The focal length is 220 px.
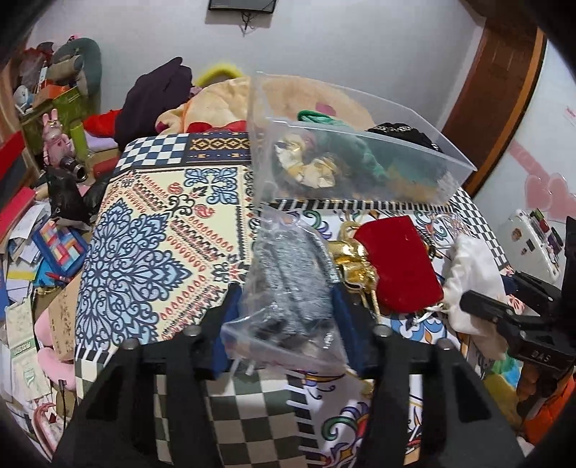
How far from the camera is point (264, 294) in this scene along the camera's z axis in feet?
0.334

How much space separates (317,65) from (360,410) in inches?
67.70

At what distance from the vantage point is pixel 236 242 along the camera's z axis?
0.155 m

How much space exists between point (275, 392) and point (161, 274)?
10.1 cm

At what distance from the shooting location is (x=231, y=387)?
0.313 ft

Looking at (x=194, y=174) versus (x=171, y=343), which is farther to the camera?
(x=194, y=174)

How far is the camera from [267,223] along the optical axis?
0.134m

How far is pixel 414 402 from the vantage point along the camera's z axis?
96 millimetres

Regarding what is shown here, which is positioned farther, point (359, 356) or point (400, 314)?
point (400, 314)

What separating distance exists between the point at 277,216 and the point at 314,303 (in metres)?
0.060

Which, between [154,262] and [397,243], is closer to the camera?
[154,262]

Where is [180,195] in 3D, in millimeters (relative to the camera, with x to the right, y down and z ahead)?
(-93, -32, 172)

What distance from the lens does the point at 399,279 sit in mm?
134

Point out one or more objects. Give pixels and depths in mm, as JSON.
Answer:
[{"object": "yellow blanket", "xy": [223, 104], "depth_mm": 603}]

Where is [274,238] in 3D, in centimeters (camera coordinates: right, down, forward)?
(-0.8, 0.3, 12.5)

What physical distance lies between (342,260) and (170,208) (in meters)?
0.138

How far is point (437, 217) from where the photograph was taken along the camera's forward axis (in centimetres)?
22.5

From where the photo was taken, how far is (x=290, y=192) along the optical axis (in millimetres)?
180
